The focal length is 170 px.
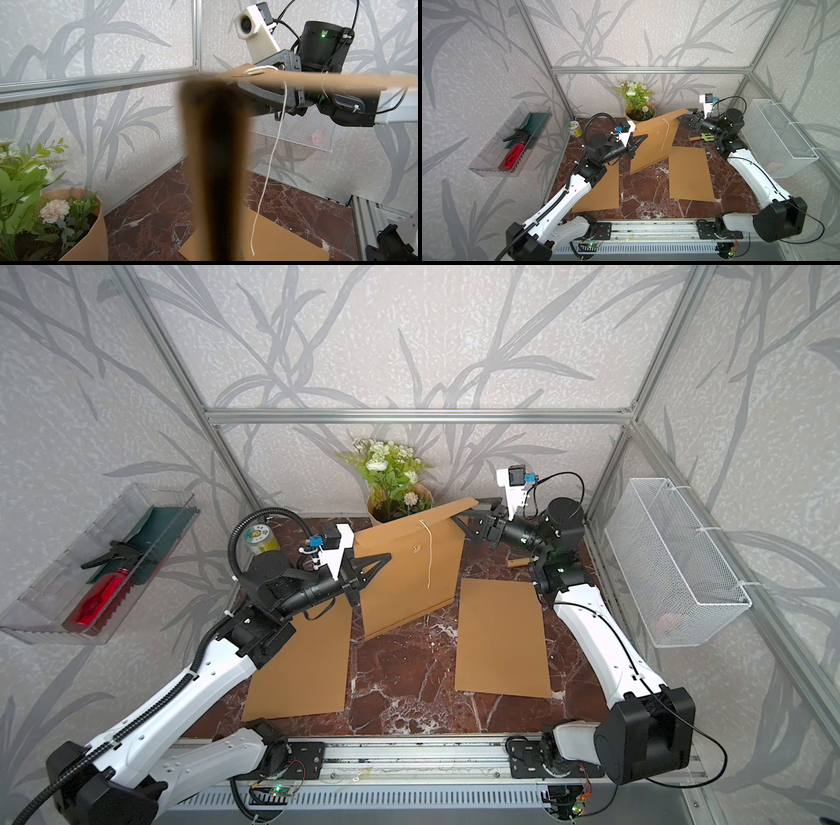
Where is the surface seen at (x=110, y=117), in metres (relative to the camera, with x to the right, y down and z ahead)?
(-0.308, -0.038, 0.580)

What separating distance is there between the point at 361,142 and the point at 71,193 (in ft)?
2.83

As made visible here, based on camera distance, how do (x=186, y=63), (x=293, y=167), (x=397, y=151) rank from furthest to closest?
(x=186, y=63)
(x=293, y=167)
(x=397, y=151)

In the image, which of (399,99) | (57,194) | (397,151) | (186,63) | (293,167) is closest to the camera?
(399,99)

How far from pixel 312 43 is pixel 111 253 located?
0.63 meters

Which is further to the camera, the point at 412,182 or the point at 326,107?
the point at 412,182

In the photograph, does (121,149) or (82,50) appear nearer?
(82,50)

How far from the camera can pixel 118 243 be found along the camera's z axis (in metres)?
0.50

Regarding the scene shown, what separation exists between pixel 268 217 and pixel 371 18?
25.47 inches

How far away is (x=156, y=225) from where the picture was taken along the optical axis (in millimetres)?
546

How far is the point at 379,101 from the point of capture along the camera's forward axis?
239 mm

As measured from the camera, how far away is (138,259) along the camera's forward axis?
0.46 m

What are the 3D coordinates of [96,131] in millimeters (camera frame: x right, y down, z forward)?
(-334, 4, 555)

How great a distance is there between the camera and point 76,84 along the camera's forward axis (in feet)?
1.50

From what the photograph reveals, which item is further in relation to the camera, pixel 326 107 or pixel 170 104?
pixel 170 104

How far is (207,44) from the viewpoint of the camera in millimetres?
800

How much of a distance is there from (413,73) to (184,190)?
2.646 ft

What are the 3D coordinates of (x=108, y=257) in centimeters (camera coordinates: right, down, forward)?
(-25.4, 30.6, 46.5)

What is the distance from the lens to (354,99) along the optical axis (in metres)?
0.24

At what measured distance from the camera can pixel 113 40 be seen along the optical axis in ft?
1.76

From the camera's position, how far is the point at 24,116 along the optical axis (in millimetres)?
421

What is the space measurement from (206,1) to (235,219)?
866 millimetres

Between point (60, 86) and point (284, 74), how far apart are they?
1.606 feet
